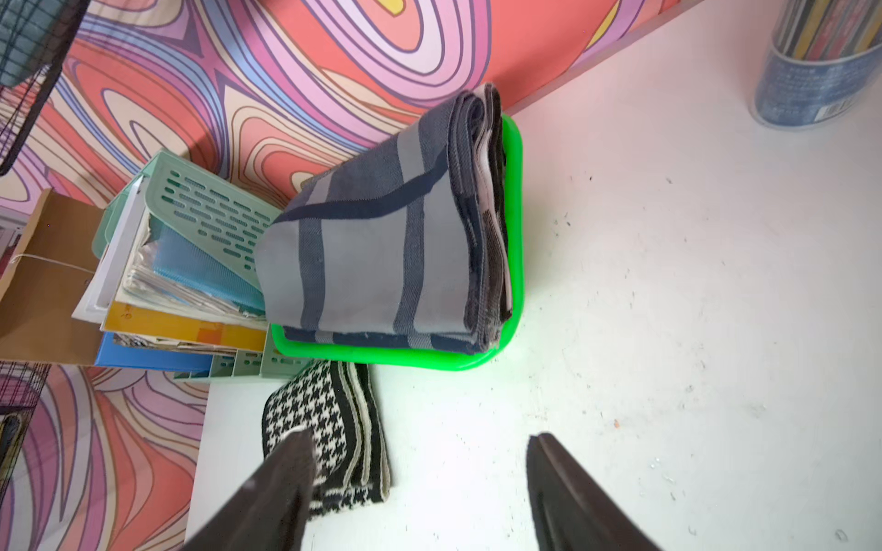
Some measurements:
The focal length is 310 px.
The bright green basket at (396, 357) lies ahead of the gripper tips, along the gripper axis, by 19.0 cm.
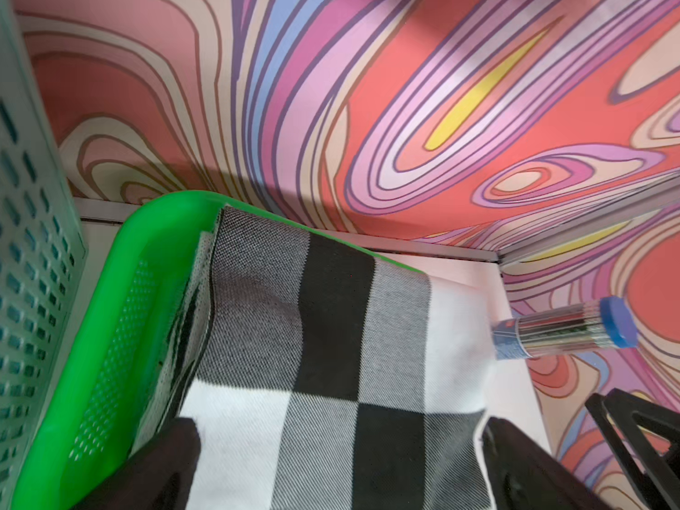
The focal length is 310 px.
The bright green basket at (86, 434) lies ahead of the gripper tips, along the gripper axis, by 7.3 cm.
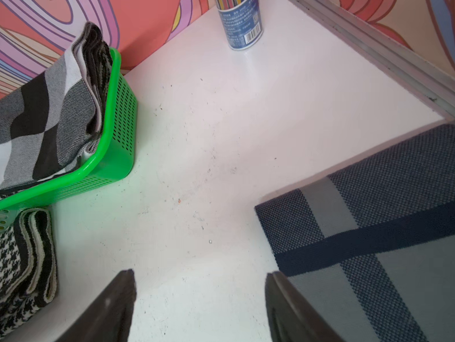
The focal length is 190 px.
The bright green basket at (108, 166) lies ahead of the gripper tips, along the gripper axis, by 21.9 cm.
